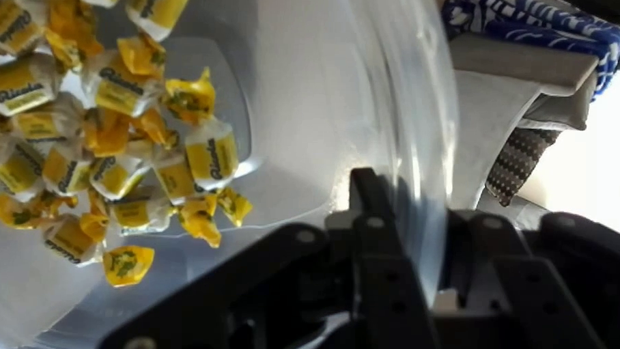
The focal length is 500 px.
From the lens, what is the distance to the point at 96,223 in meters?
0.195

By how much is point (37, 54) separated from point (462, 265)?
0.493ft

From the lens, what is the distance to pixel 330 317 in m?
0.128

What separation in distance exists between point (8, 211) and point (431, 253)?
0.158 meters

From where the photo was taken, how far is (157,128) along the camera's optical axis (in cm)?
17.8

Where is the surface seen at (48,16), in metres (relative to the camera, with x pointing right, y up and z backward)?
(-0.086, 0.052, -0.160)

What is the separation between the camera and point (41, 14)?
15.9 centimetres

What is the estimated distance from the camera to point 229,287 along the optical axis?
0.332 ft

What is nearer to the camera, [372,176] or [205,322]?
[205,322]

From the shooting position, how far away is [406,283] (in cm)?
9.7

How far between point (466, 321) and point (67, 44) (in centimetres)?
14.6

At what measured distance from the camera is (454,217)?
0.131m

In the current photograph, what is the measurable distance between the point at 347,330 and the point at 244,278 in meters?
0.024

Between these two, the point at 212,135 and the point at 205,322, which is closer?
the point at 205,322

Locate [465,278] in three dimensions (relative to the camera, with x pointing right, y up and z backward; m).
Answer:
(0.032, -0.021, -0.104)

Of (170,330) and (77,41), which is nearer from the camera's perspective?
(170,330)

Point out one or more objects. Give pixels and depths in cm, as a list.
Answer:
- candy (120, 87): 16.7 cm

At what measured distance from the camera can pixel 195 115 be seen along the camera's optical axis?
0.182 metres
